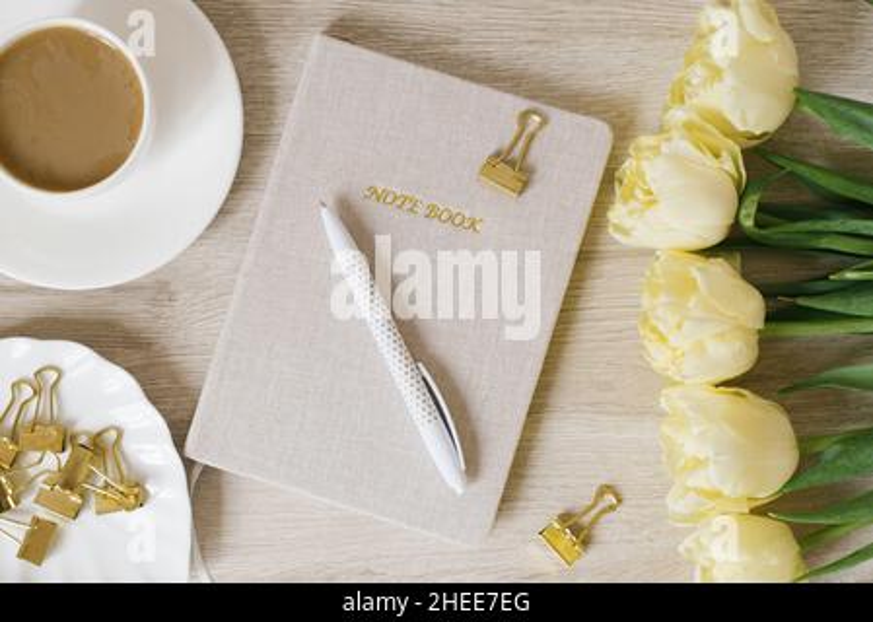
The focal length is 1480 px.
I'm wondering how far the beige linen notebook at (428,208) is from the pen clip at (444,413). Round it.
10 centimeters

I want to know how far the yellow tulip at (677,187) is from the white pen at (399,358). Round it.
15 centimeters

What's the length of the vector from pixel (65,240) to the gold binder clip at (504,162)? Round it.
20 centimeters

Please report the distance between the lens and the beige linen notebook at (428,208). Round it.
69 centimeters

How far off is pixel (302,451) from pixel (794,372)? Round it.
24 centimeters

